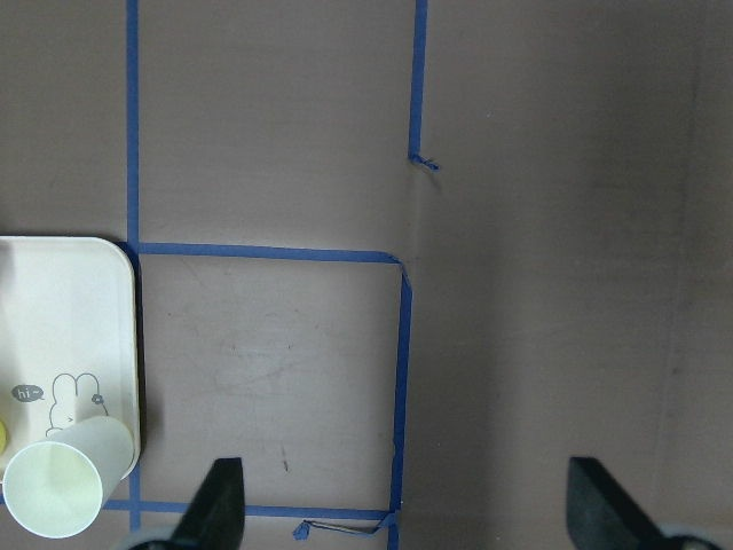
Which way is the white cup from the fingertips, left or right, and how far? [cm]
28.2 centimetres left
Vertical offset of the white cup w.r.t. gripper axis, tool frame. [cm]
15.2 centimetres down
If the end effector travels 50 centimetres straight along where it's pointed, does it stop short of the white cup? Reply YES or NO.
NO
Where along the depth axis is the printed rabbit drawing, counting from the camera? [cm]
around 48.0 centimetres
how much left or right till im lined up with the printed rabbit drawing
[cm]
27.9 centimetres left
